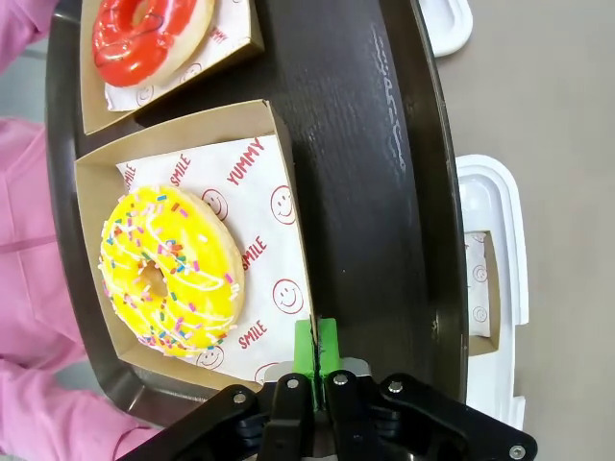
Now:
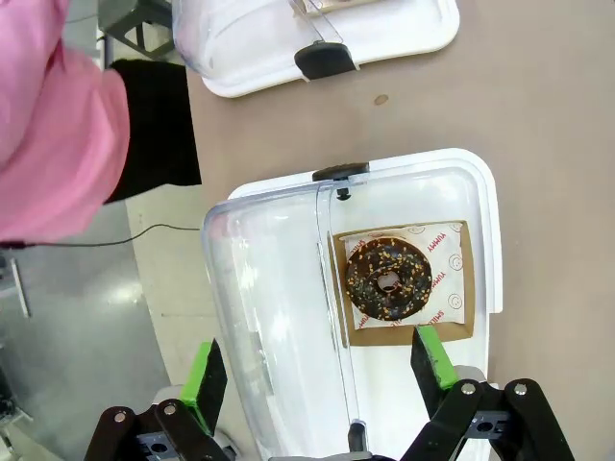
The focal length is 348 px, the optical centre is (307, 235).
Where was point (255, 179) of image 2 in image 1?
hidden
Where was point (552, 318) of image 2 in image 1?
[578, 327]
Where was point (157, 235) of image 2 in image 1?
hidden
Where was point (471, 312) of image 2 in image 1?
[496, 325]
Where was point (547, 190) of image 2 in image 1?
[571, 194]
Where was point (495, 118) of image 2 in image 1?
[515, 121]
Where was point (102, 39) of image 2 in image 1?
hidden
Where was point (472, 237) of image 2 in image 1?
[496, 247]
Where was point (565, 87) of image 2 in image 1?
[584, 85]
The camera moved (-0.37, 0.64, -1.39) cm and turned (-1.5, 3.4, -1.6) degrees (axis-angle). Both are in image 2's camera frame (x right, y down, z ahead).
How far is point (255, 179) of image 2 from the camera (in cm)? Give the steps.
Match in image 1: hidden, so can't triangulate
Depth by eye ≈ 41.6 cm
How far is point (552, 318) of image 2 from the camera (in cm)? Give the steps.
Match in image 1: (578, 327)
Lens distortion: too large to triangulate
Depth by eye ≈ 34.0 cm
